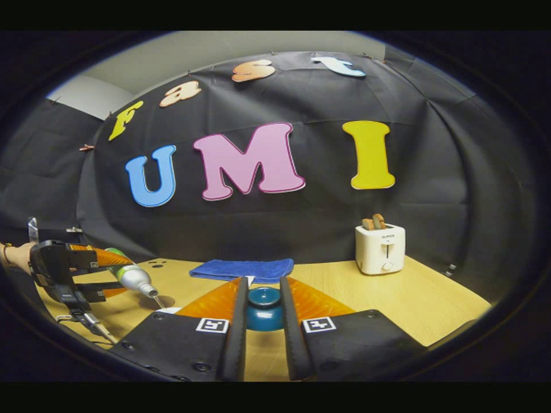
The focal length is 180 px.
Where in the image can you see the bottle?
[131,276]

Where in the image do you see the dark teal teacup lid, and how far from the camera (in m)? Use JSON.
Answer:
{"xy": [263, 310], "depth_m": 0.101}

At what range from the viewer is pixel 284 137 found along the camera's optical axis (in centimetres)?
50.2

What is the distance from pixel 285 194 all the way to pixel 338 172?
0.614ft

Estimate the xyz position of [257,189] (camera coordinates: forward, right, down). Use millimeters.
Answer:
(556, -57, -62)

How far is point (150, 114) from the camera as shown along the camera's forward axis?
1.784 ft

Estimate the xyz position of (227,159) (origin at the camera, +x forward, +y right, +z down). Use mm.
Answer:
(549, -159, -183)

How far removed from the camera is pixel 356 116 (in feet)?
1.424

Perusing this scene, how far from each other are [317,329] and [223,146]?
1.963 feet

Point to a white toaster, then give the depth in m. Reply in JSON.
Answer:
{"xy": [381, 248], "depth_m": 0.359}

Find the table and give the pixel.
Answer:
[411,298]

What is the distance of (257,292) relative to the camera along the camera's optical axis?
0.117m

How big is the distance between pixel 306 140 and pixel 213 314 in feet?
1.745

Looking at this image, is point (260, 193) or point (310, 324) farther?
point (260, 193)

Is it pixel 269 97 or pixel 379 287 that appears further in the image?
pixel 269 97

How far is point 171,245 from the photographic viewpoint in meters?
0.669

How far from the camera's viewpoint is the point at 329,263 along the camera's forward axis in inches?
21.28

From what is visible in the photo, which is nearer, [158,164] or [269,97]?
[269,97]

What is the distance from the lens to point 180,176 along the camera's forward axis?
1.930 feet

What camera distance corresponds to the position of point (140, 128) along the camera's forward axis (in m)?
0.565

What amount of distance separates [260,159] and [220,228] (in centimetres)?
31.0

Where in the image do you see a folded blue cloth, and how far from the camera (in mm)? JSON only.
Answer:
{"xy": [241, 268], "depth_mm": 568}
